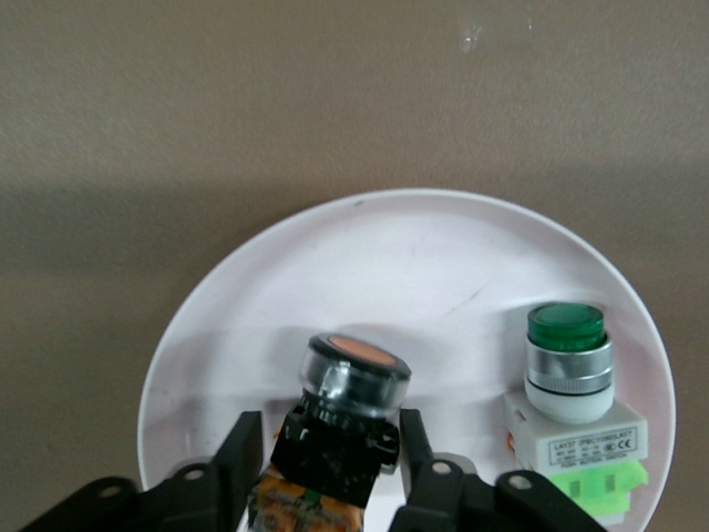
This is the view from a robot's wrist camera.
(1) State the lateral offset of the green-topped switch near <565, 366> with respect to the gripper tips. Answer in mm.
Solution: Right: 76 mm.
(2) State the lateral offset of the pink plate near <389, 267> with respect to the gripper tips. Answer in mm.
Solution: Right: 21 mm.
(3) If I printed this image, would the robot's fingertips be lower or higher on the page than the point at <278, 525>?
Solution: Higher.
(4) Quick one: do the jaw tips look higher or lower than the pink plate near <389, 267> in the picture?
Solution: Lower.
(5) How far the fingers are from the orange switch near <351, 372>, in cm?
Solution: Approx. 4.2 cm.
